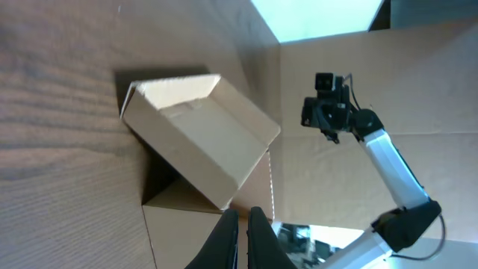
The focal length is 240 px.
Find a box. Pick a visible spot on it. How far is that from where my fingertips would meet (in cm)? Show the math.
Where the fingertips would meet: pixel (238, 221), depth ≈ 9.5 cm
Box: pixel (205, 127), depth ≈ 33.7 cm
Forward = object depth − fingertip depth = 33.7 − 9.5 = 24.2 cm
Right of the fingertips ≈ -4.9 cm
Down from the fingertips ≈ -4.5 cm
Distance = √(forward² + right² + down²) = √(24.2² + (-4.9)² + (-4.5)²) = 25.1 cm
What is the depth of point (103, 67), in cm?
22.9
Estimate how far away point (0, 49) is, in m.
0.16
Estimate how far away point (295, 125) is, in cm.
106.6
